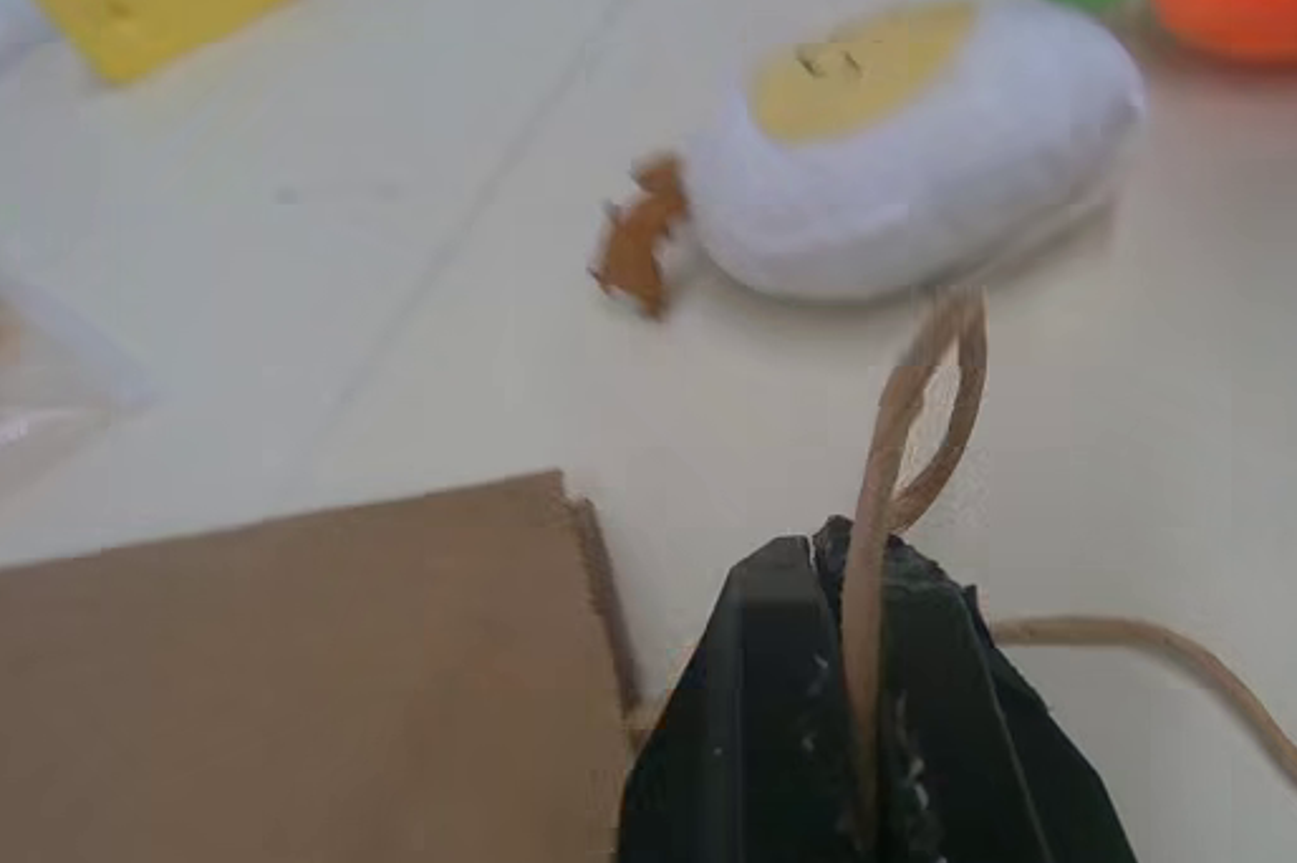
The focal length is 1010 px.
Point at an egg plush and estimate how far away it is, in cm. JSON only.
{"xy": [907, 147], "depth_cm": 18.3}
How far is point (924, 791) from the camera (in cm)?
6.0
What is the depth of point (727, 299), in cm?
23.4
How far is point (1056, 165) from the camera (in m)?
0.186
